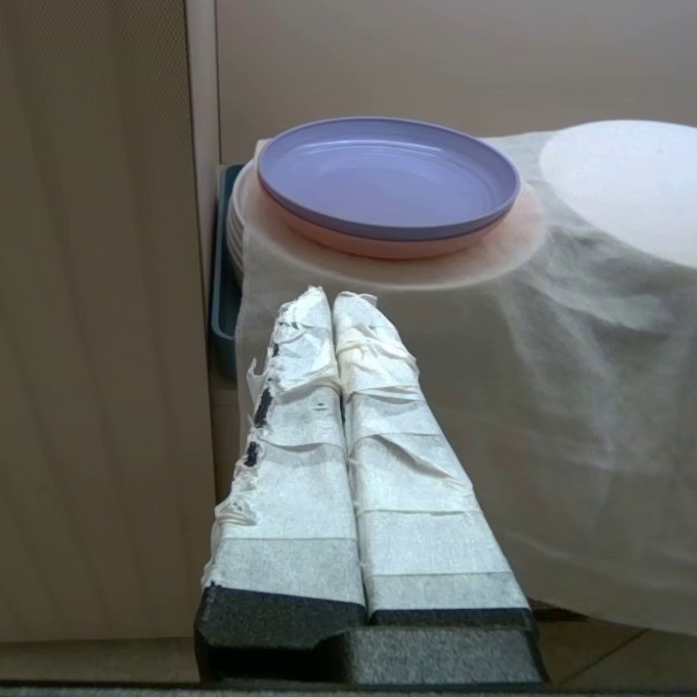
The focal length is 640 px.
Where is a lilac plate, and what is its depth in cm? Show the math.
Position in the image: (382, 177)
Edges: (258, 169), (518, 189)
Span in pixels = √((518 − 258)² + (189 − 169)²) = 261 px
Physical span ≈ 19.2 cm
Distance = focal length × physical span / span in pixels = 640 × 19.2 / 261 = 47.1 cm
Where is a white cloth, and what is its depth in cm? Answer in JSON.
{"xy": [665, 397], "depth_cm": 44.8}
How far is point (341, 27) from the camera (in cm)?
62.6
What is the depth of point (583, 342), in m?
0.434
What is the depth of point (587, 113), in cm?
68.4
